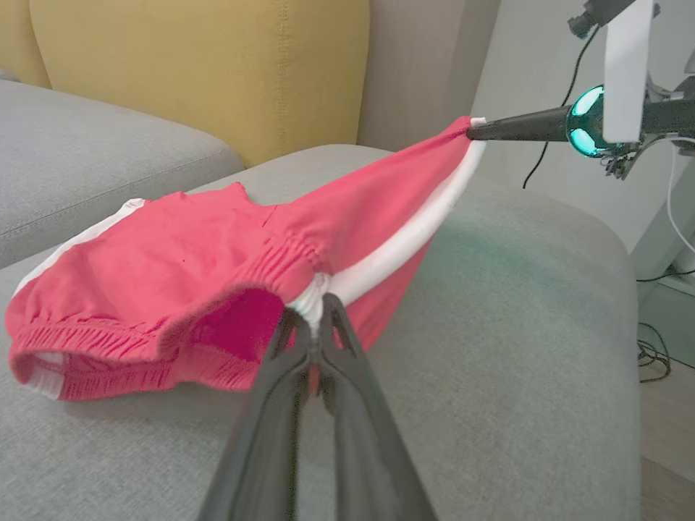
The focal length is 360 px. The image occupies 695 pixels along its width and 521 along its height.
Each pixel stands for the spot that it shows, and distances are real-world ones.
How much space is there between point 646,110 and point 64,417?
38.0 centimetres

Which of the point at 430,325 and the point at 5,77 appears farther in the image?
the point at 5,77

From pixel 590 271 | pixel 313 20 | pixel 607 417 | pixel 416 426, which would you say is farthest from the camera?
pixel 313 20

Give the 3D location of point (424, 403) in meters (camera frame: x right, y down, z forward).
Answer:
(0.046, 0.086, 0.214)

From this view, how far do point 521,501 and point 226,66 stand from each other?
775 millimetres

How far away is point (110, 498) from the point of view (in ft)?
0.46

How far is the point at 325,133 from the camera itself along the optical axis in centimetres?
78.5

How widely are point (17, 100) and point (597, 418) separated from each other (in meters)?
1.15

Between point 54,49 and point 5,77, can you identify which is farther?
point 5,77

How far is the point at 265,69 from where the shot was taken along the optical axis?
25.25 inches

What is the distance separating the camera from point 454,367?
0.789ft

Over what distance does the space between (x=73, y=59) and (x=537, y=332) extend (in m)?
1.37

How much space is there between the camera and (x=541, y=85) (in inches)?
36.65

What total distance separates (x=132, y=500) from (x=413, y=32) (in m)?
0.90

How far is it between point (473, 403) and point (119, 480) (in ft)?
0.65

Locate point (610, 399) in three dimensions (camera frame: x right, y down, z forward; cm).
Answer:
(18.7, 9.9, 26.0)

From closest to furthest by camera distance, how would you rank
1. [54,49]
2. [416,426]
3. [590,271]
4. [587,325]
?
[416,426] < [587,325] < [590,271] < [54,49]

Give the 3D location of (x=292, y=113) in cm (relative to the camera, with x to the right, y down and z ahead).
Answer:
(-10.8, -28.5, 69.2)

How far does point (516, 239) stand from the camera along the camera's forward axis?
40.5cm

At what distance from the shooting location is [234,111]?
71.0cm

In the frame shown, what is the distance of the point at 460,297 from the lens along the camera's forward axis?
0.30 meters

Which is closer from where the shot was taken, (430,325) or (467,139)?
(430,325)

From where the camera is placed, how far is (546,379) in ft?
0.84
